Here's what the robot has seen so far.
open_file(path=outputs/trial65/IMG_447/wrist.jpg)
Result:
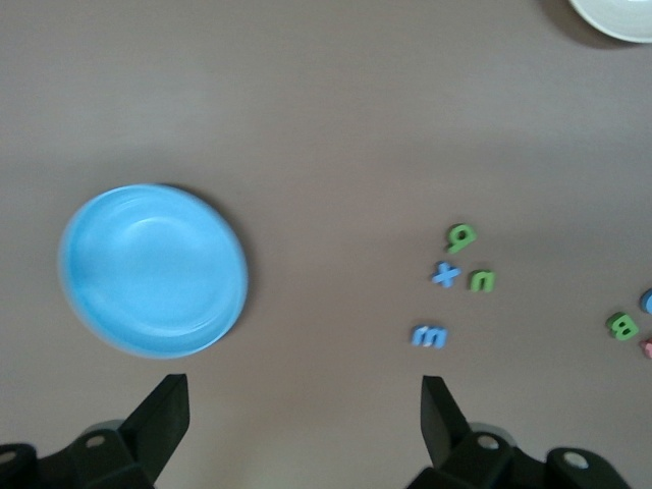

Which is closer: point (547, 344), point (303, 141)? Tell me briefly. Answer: Point (303, 141) is closer to the camera.
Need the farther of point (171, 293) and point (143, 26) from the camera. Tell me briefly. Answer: The more distant is point (171, 293).
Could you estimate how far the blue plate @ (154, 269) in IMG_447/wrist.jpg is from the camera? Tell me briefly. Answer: Maybe 44.7 cm.
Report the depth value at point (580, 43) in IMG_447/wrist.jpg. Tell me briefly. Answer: 38.3 cm or so.
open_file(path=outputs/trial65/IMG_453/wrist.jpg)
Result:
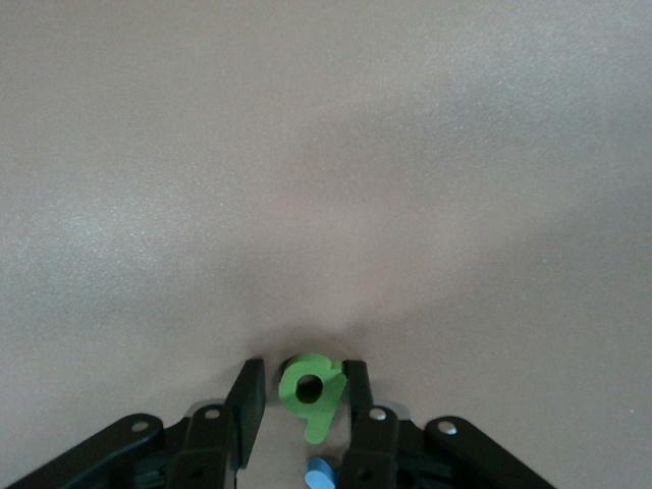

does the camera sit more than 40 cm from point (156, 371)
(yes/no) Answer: no
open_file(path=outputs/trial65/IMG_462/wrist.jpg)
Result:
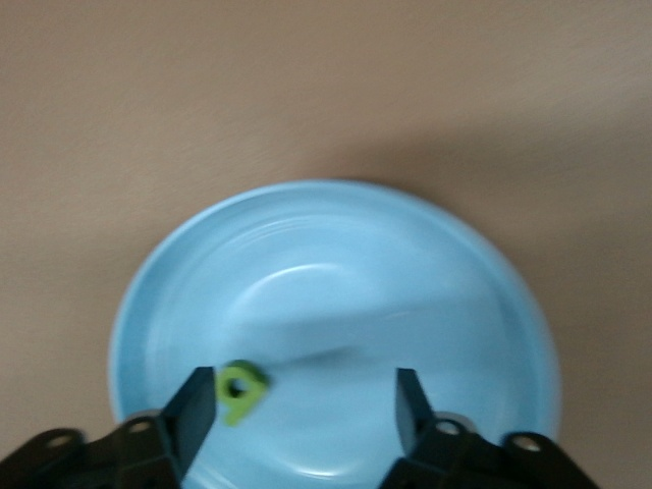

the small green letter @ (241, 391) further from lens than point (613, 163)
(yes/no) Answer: yes
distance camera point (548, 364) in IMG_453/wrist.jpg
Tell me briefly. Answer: The depth is 15.5 cm.
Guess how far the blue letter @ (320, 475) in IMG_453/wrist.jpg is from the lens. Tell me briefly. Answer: About 15.4 cm from the camera.
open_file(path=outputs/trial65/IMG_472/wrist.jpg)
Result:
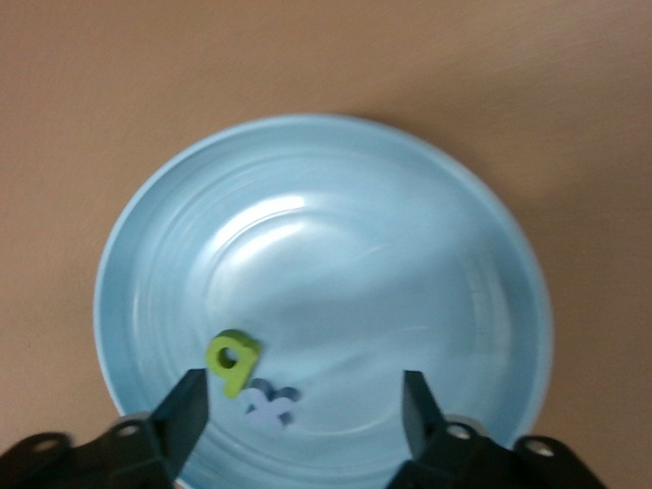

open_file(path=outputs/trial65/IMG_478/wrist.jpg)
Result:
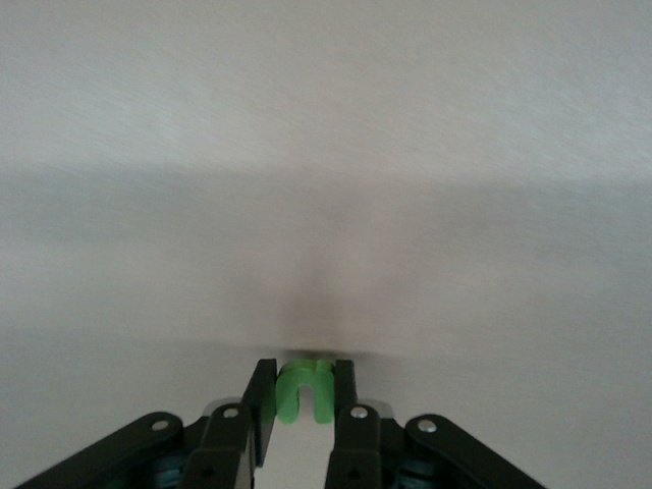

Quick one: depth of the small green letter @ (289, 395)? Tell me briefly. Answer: About 14.9 cm.
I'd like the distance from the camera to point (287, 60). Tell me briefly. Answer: That's 14.5 cm.
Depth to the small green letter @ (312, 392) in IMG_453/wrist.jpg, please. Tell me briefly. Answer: Roughly 15.6 cm.
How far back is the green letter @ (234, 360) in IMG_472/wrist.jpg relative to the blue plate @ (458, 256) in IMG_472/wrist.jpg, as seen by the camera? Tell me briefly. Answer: 2.6 cm behind.
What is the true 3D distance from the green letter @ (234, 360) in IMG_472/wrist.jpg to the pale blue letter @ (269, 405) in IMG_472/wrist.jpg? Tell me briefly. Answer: Looks like 2.9 cm.
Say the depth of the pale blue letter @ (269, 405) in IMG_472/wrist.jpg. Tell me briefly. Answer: Roughly 19.8 cm from the viewpoint.
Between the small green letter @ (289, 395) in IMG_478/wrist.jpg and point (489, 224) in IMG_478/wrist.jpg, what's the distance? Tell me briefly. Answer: Around 10.0 cm, point to point.
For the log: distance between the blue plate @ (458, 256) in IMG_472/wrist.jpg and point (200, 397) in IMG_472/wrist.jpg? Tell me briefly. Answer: 12.0 cm or so.
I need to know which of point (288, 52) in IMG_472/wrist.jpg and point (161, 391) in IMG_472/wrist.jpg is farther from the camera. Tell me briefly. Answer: I'd go with point (161, 391) in IMG_472/wrist.jpg.
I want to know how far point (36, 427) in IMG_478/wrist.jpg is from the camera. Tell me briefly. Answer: 18.3 cm.
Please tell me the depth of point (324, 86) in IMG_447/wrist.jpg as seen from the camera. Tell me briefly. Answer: Maybe 39.7 cm.
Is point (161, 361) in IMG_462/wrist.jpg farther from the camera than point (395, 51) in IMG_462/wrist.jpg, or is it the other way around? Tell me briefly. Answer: That's point (161, 361) in IMG_462/wrist.jpg.
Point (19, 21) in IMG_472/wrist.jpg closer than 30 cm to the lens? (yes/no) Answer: yes
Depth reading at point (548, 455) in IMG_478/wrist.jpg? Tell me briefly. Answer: Its depth is about 16.6 cm.
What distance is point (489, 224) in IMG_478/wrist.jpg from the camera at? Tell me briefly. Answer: I'd say 15.0 cm.
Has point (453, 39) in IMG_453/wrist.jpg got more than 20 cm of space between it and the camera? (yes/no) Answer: no
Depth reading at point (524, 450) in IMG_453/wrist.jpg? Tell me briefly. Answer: Somewhere near 16.0 cm.
